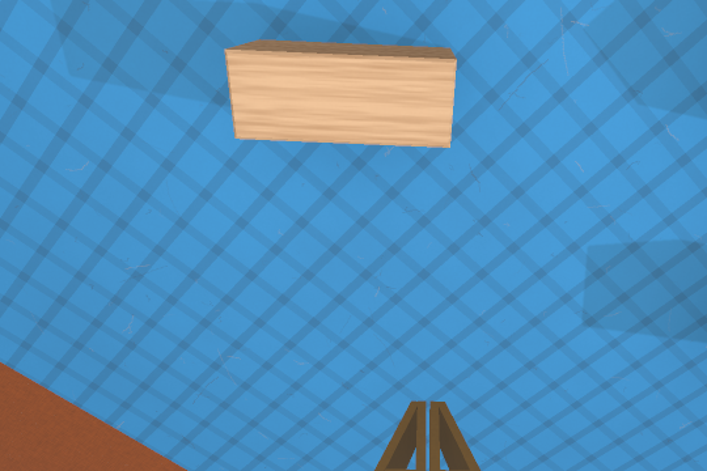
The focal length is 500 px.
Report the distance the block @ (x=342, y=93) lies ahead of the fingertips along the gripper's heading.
~1.9in
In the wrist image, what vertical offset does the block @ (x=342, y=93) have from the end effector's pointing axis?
2.6in up
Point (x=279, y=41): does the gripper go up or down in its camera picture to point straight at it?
Up
